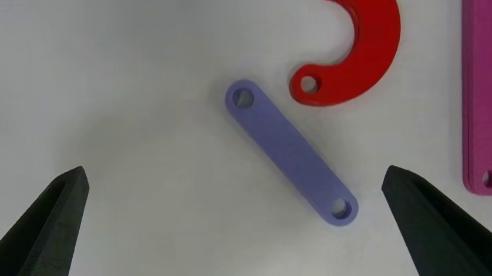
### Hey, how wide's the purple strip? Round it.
About 2 cm.

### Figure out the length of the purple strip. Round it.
Best guess, 9 cm.

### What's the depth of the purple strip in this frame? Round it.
About 18 cm from the camera.

